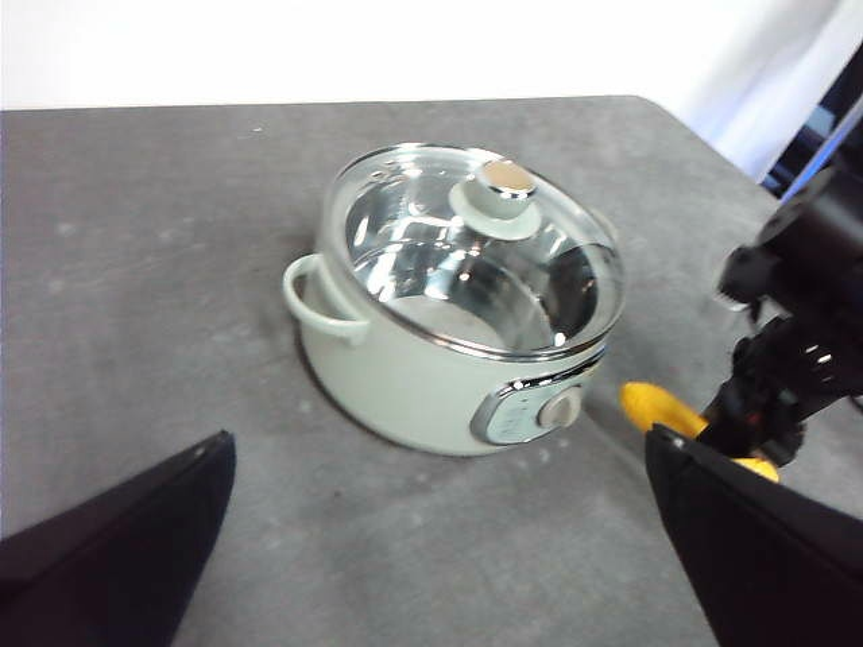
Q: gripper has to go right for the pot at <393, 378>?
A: No.
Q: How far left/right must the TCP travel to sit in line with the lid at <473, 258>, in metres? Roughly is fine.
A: Right 0.03 metres.
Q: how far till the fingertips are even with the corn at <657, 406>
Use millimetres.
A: Roughly 328 millimetres.
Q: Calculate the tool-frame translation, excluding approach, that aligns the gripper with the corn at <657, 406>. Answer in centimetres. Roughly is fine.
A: Right 17 centimetres; down 16 centimetres.
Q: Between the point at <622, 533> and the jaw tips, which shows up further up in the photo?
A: The jaw tips.
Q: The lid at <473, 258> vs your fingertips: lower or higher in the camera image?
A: Higher.
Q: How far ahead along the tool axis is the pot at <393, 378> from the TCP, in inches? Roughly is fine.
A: Roughly 10 inches.
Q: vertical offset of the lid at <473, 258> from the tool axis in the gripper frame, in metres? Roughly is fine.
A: Down 0.07 metres.
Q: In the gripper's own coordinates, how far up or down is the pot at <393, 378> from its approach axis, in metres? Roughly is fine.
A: Down 0.11 metres.
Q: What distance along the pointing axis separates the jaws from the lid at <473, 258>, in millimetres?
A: Roughly 430 millimetres.
